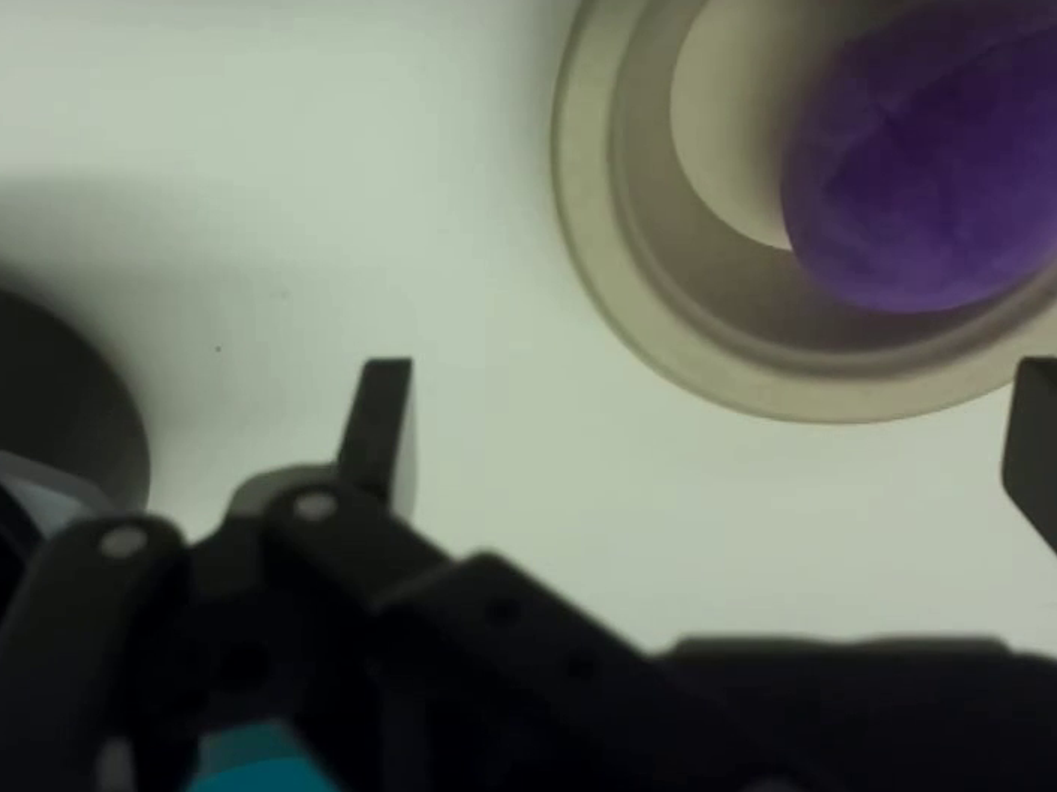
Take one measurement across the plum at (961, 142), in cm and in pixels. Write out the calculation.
Actual size ≈ 6.2 cm
Opposite edges: (892, 18), (1034, 273)
Size in the image = sqrt((1034 - 892)^2 + (273 - 18)^2) = 292 px
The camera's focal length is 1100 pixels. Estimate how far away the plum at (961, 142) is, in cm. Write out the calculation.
Depth = focal length * actual size / size in the image = 1100 * 6.2 / 292 = 23.4 cm
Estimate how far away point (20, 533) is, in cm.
24.0
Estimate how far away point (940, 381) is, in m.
0.279
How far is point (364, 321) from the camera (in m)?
0.315
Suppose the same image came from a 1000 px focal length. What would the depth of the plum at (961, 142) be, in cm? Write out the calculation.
Depth = focal length * actual size / size in the image = 1000 * 6.2 / 292 = 21.2 cm
